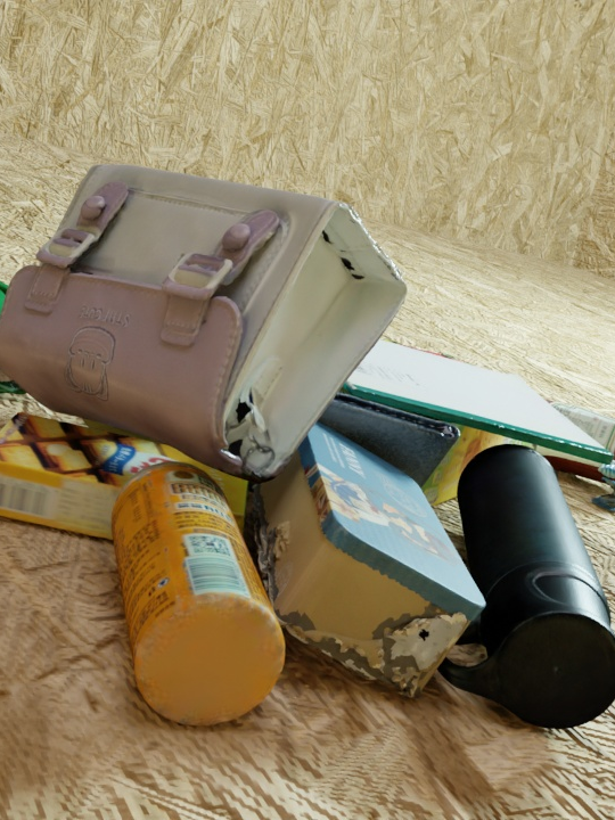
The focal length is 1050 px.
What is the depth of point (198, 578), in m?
0.43
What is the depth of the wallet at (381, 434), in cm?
62.6
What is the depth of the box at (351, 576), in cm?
53.2
